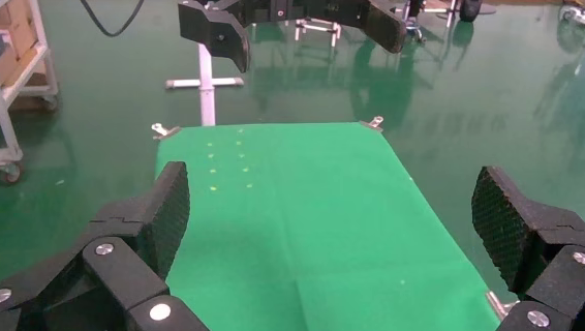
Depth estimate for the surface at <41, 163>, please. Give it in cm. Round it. 250 centimetres
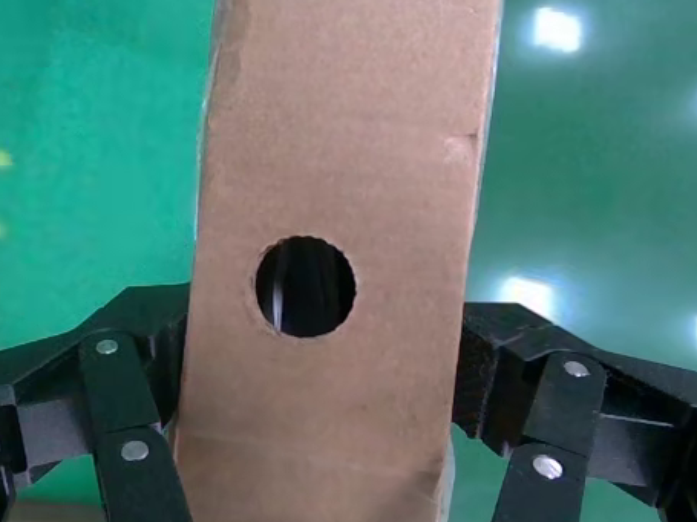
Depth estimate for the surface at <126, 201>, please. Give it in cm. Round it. 54 centimetres
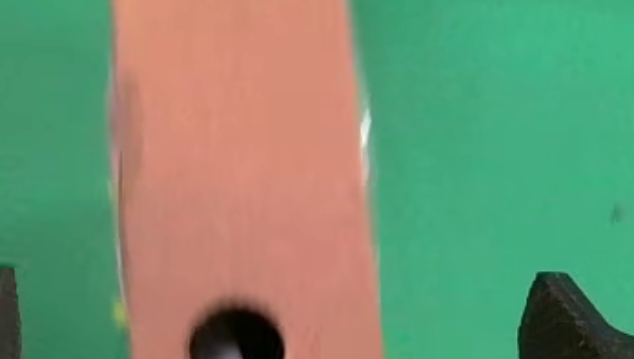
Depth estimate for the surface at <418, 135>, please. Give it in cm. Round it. 43 centimetres
